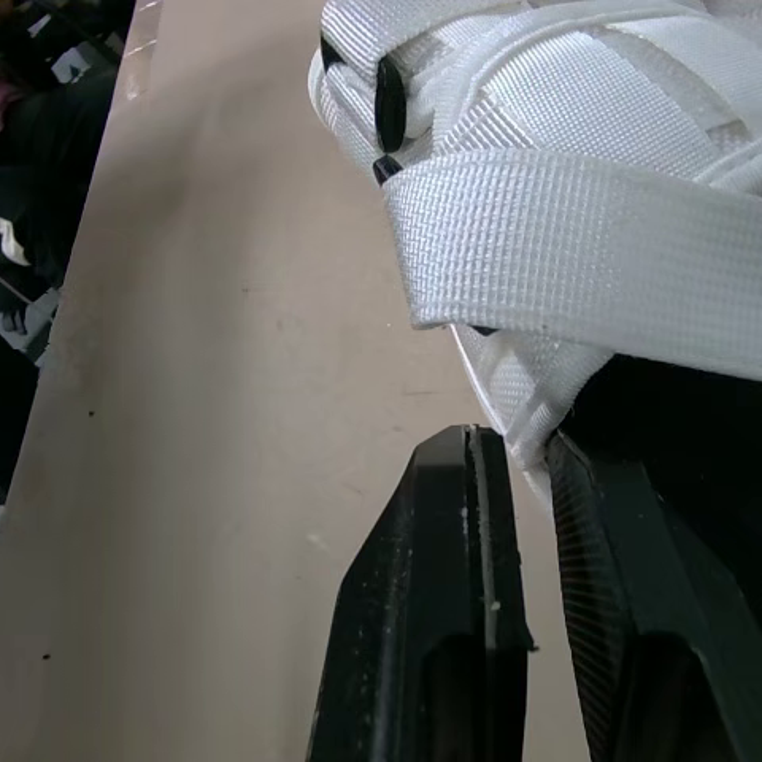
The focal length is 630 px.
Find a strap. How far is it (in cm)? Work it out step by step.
Pixel: (627, 261)
Edge pixels: (667, 360), (685, 182)
Span in the image = sqrt((685 - 667)**2 + (360 - 182)**2) = 179 px
Actual span ~ 2.2 cm
Depth = focal length * actual span / span in the image = 630 * 2.2 / 179 = 7.7 cm
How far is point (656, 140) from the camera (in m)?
0.087
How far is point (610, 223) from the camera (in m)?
0.076
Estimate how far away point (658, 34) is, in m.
0.099
